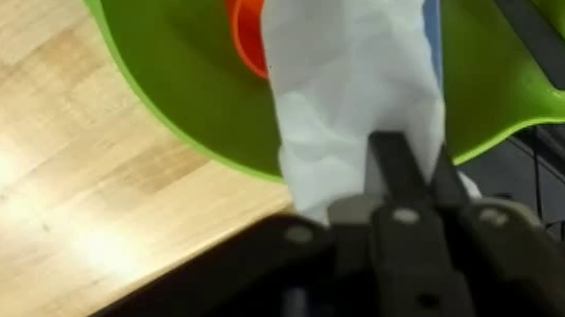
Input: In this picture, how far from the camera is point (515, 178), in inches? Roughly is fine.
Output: 54 inches
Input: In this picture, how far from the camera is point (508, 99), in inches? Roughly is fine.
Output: 12 inches
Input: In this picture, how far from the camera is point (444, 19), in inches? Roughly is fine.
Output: 13 inches
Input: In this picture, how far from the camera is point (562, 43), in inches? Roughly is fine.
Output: 12 inches
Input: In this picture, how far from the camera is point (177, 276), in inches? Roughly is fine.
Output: 4 inches
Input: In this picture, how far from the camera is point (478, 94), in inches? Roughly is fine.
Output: 13 inches
